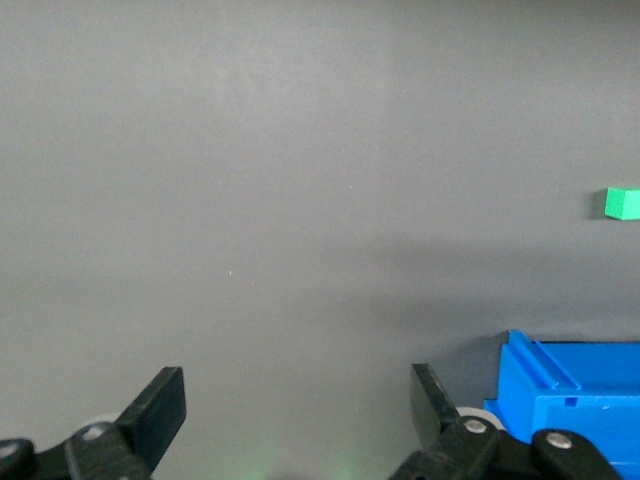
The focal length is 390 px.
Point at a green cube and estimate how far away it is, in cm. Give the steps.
Pixel: (623, 200)
Edges: (622, 188), (622, 219)
Size in the image = 219 - 188 = 31 px
Physical size: about 3.8 cm
Distance = focal length * physical size / size in the image = 390 * 3.8 / 31 = 47.8 cm
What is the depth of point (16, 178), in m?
0.548
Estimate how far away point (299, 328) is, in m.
0.574
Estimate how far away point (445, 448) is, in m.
0.094
